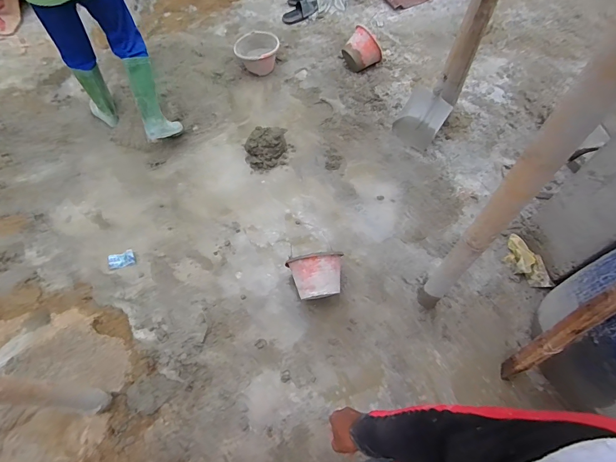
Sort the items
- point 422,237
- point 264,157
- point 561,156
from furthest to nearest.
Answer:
point 264,157, point 422,237, point 561,156

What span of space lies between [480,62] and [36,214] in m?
2.367

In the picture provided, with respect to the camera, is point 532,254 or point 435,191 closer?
point 532,254

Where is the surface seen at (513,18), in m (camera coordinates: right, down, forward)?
(1.221, -1.264, 2.179)

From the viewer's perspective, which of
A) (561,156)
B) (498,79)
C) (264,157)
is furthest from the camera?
(498,79)

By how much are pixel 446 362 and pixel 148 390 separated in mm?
1074

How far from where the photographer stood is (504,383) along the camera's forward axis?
4.325 feet

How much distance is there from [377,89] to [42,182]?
1.724 meters

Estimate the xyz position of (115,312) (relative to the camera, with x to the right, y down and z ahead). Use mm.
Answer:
(-740, 313, 1412)

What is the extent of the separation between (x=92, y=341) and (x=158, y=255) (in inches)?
16.09

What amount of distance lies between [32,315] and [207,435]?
81.1cm

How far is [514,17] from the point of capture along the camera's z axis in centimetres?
218.3

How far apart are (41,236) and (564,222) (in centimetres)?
210.9

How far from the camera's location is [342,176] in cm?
174.0

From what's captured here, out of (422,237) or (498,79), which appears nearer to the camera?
(422,237)

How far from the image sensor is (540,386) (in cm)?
130.4

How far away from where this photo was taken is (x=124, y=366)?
131.2 centimetres

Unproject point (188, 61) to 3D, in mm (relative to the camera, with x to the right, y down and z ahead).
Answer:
(-656, -935, 2022)

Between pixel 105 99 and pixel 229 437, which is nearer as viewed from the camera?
pixel 229 437

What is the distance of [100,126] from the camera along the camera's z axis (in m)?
1.890

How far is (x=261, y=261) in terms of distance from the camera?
1.549 meters

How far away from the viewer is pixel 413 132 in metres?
1.792

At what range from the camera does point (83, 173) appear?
175.1cm
